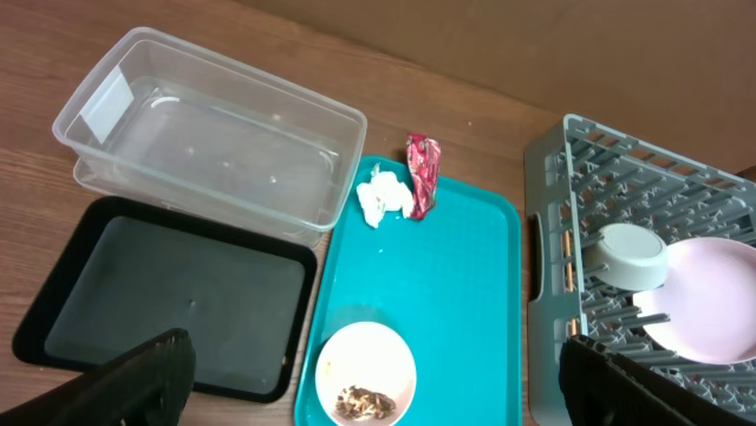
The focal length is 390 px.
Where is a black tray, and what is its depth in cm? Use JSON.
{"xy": [158, 270], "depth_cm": 45.9}
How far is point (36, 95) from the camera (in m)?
0.495
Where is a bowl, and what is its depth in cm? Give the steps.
Location: (366, 360)
Edges: (315, 373), (416, 373)
Span in the image = 416 − 315 = 101 px
Physical span ≈ 12.1 cm
Depth = focal length × physical span / span in the image = 390 × 12.1 / 101 = 46.7 cm
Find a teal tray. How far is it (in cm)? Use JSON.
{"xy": [421, 277], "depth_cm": 56.4}
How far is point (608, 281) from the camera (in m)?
0.586
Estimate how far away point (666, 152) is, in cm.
70.6
